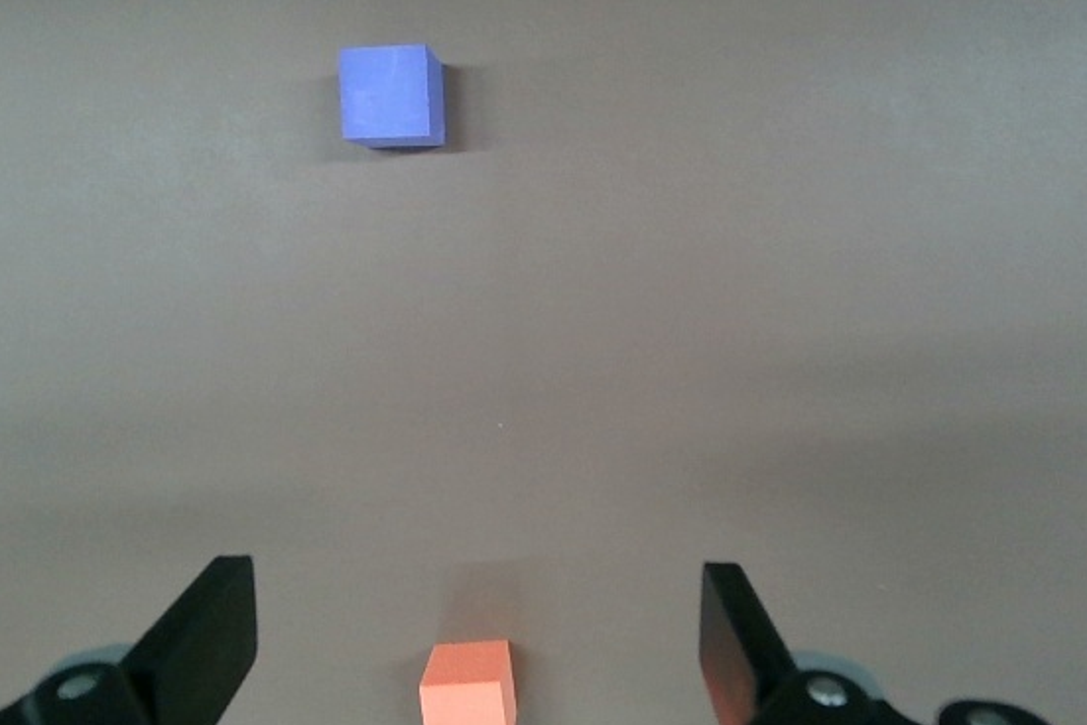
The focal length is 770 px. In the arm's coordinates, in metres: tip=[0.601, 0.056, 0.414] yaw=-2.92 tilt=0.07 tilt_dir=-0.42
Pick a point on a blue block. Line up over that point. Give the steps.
Blue block: at (392, 83)
Spot straight below the gripper: (548, 338)
Error right in the picture ≈ -0.099 m
Error up in the picture ≈ 0.177 m
Picture right, in the arm's axes = (cos(yaw), sin(yaw)) = (cos(-2.92), sin(-2.92)) = (-0.976, -0.220)
Picture up, in the arm's axes = (-sin(yaw), cos(yaw)) = (0.220, -0.976)
Move = error right × picture right + error up × picture up = -0.099 × (-0.976, -0.220) + 0.177 × (0.220, -0.976) = (0.136, -0.151) m
New position = tip + move = (0.601, 0.056) + (0.136, -0.151) = (0.737, -0.095) m
Distance to move = √(0.136² + (-0.151)²) = 0.203 m
Lined up already (within 0.02 m)? 0.203 ≥ 0.02, so no
